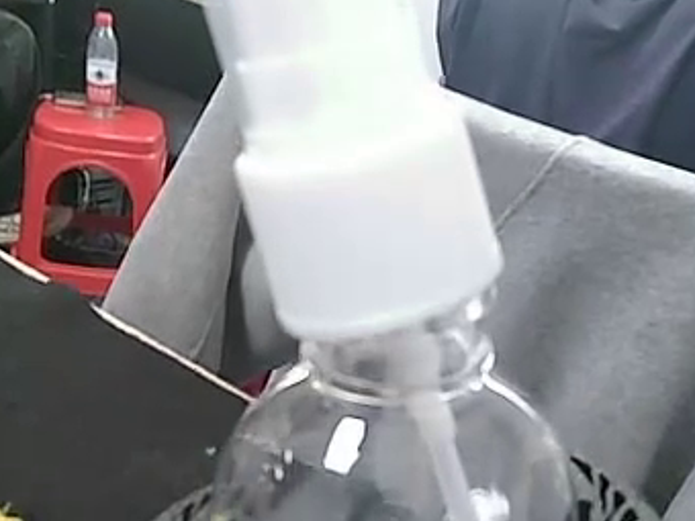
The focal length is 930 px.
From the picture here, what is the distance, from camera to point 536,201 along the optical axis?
671mm

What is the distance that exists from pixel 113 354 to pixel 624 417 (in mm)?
354

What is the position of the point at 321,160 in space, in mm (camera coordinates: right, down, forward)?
(-2, -10, 94)

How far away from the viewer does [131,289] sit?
774 millimetres

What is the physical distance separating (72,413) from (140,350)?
79 mm

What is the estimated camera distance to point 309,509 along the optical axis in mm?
105

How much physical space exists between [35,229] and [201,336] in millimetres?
1348

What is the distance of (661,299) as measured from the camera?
62.0cm

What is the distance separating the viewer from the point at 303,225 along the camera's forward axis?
96 millimetres

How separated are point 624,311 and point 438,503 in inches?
22.30

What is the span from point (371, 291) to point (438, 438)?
0.064 ft

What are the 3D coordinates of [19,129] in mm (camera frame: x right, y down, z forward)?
(-711, -282, 2146)

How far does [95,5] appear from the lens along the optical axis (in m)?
2.451

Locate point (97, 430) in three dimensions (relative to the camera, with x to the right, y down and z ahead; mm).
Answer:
(-142, 97, 541)

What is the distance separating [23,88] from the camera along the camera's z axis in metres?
2.123

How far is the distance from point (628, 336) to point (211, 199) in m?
0.339

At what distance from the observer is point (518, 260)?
68.3cm

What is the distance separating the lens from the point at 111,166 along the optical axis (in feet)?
6.578
